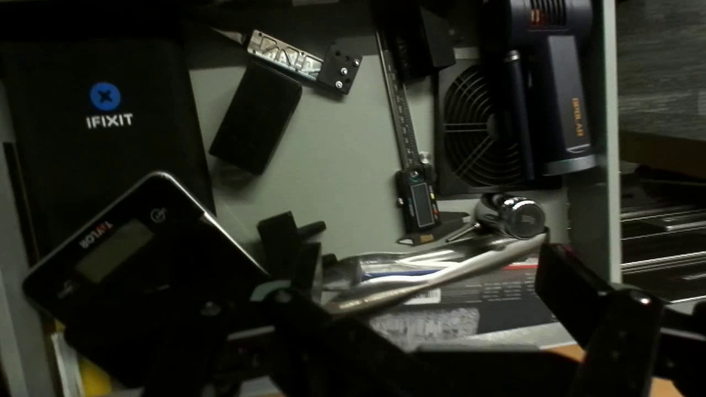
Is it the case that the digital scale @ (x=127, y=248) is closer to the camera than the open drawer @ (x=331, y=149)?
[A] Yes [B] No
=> A
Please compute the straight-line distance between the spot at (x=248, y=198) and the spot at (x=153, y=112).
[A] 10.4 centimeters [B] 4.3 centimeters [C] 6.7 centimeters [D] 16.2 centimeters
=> A
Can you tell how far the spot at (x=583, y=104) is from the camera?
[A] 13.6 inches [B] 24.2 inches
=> A
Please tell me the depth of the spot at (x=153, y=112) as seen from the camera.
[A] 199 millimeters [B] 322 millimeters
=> B
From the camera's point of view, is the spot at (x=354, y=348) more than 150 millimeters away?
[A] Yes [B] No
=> B
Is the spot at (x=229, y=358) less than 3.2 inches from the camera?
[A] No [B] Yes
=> A
